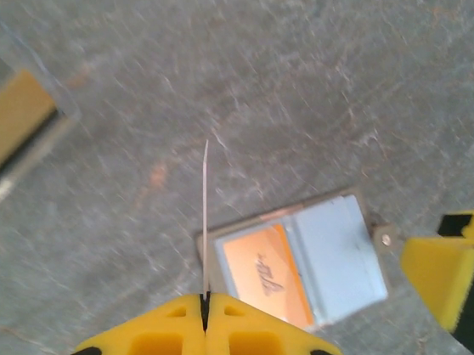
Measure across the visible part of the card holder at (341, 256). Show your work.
Real size ~ 9.4 cm
Edge pixels: (277, 217), (312, 328)
Size in the image = sqrt((312 - 277)**2 + (328 - 217)**2) = 116 px
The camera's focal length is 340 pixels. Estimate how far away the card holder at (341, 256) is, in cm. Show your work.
Distance = focal length * real size / size in the image = 340 * 9.4 / 116 = 27.6 cm
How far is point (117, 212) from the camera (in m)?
0.257
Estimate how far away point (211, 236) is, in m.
0.266
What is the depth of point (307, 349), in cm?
6.2
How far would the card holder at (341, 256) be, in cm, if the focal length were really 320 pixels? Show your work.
Distance = focal length * real size / size in the image = 320 * 9.4 / 116 = 25.9 cm
